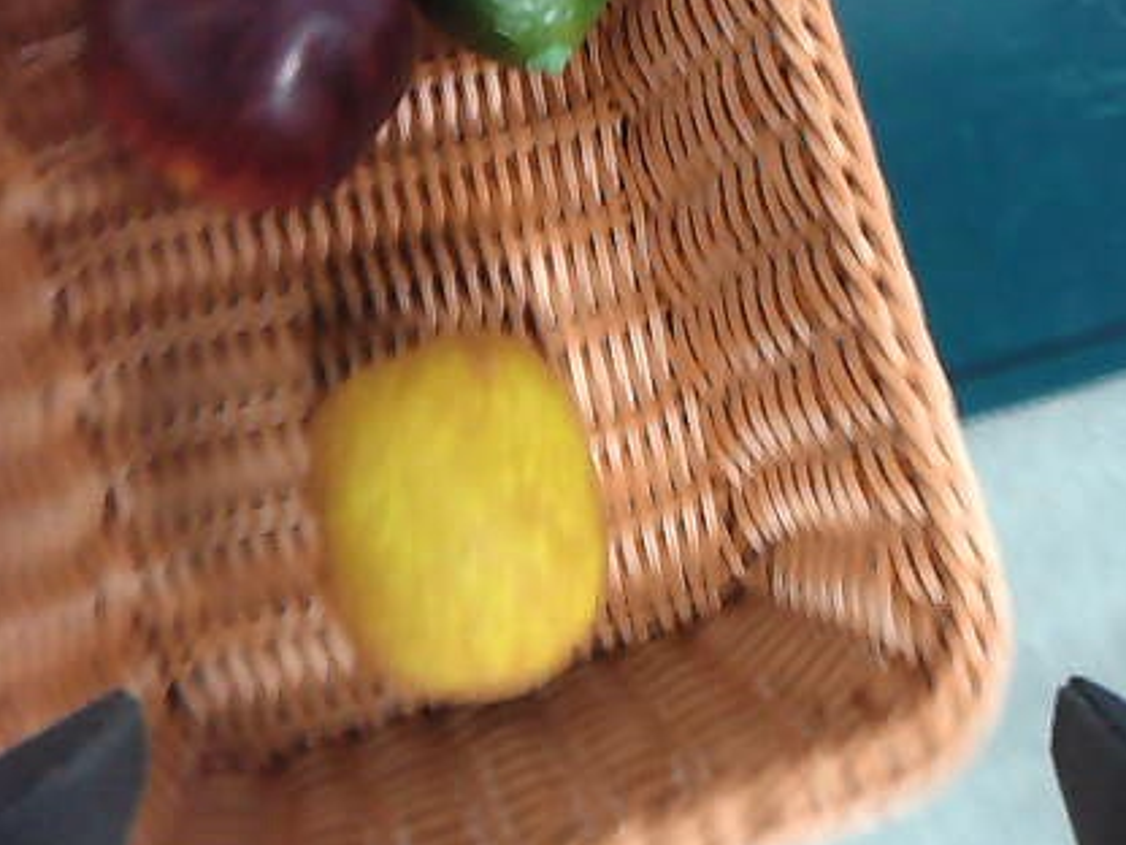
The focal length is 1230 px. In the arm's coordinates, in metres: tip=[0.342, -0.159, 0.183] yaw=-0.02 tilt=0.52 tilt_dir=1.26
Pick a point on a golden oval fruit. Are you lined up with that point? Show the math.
Golden oval fruit: at (456, 513)
Where the gripper would land: (518, 664)
Offset right in the image ≈ -0.012 m
Offset up in the image ≈ 0.028 m
Image right, in the arm's axes = (cos(yaw), sin(yaw)) = (cos(-0.02), sin(-0.02)) = (1.000, -0.020)
Image up, in the arm's axes = (-sin(yaw), cos(yaw)) = (0.020, 1.000)
Move = offset right × image right + offset up × image up = -0.012 × (1.000, -0.020) + 0.028 × (0.020, 1.000) = (-0.011, 0.028) m
New position = tip + move = (0.342, -0.159) + (-0.011, 0.028) = (0.331, -0.131) m
Length of the move = √((-0.011)² + 0.028²) = 0.030 m
Lined up (within 0.02 m)? 0.030 ≥ 0.02, so no
